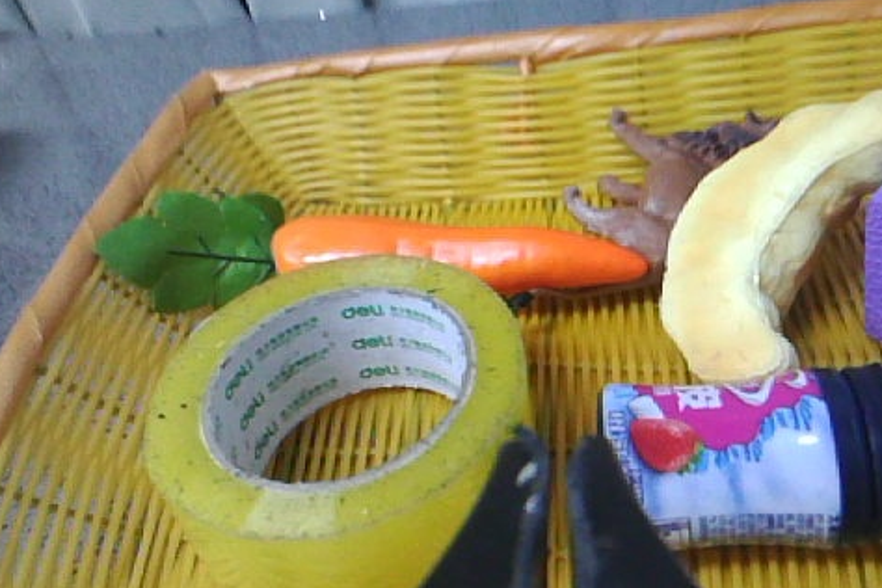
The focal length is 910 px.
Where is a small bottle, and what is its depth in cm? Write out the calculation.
Pixel: (791, 460)
Edges: (749, 384), (762, 542)
Size in the image = sqrt((762 - 749)^2 + (542 - 384)^2) = 159 px
Physical size ≈ 4.2 cm
Depth = focal length * physical size / size in the image = 910 * 4.2 / 159 = 24.0 cm
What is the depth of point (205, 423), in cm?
26.5
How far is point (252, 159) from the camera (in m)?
0.417
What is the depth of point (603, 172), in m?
0.412
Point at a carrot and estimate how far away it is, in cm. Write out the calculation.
Pixel: (514, 257)
Edges: (272, 242), (649, 268)
Size in the image = sqrt((649 - 272)^2 + (268 - 242)^2) = 378 px
Physical size ≈ 14.6 cm
Depth = focal length * physical size / size in the image = 910 * 14.6 / 378 = 35.1 cm
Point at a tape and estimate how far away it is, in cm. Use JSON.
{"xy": [320, 559], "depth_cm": 23.4}
